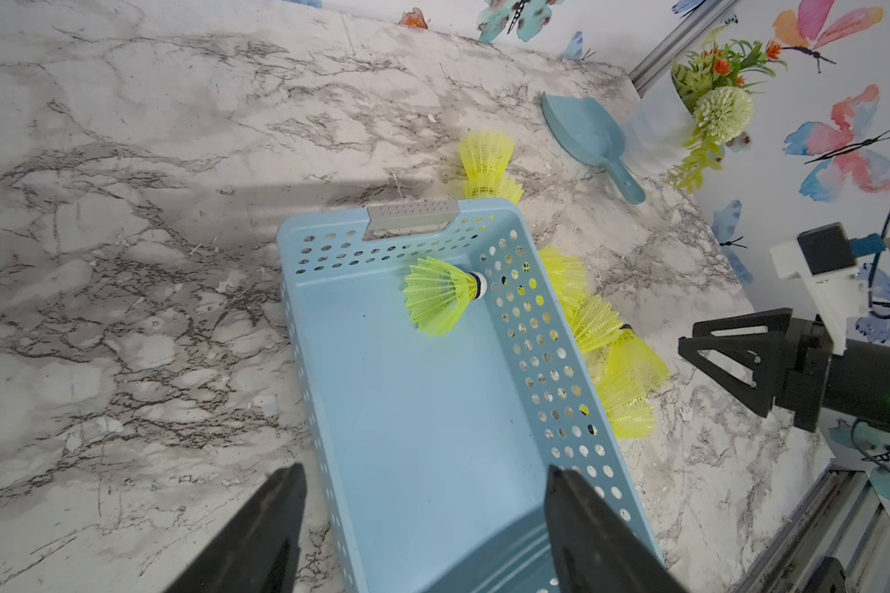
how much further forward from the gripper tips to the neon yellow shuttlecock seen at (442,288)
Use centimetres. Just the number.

22.0

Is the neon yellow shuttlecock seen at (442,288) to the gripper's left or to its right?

right

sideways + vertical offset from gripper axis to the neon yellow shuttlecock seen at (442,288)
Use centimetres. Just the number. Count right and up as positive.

[1.7, -7.3]

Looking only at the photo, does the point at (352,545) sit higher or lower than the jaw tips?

lower

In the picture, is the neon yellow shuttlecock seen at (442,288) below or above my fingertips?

above

